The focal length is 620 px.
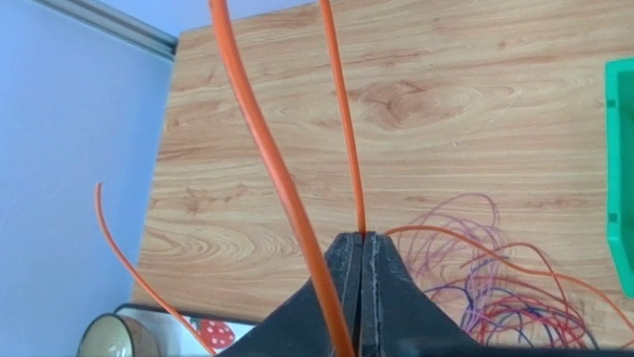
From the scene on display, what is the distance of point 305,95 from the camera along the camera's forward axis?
78.3 centimetres

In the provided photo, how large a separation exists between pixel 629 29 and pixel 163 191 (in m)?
0.663

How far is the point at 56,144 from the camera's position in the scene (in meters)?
0.901

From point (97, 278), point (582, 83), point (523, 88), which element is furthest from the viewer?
point (97, 278)

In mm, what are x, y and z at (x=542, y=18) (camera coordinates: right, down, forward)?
(226, -160, 595)

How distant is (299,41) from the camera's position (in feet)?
2.666

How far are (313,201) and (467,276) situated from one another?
0.727 ft

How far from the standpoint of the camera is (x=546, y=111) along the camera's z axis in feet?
1.879

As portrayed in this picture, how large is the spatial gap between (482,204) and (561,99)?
0.410 feet

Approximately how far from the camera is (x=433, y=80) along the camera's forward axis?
664 mm

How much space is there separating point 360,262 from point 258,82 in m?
0.748

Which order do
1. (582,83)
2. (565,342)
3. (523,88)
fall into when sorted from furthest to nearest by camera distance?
1. (523,88)
2. (582,83)
3. (565,342)

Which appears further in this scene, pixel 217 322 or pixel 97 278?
pixel 97 278

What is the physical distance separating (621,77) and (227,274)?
0.534m

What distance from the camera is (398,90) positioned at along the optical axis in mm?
693

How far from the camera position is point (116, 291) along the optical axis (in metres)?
0.970

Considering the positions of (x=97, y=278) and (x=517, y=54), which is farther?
(x=97, y=278)

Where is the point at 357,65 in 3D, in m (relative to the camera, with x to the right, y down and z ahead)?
(0.050, -0.137, 0.739)

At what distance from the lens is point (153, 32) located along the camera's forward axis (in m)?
0.995

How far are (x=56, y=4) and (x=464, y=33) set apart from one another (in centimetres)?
58.4

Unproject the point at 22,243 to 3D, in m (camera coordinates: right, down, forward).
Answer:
(-0.400, 0.089, 0.869)

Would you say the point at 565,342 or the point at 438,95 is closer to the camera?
the point at 565,342

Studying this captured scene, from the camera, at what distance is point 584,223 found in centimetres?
52.9
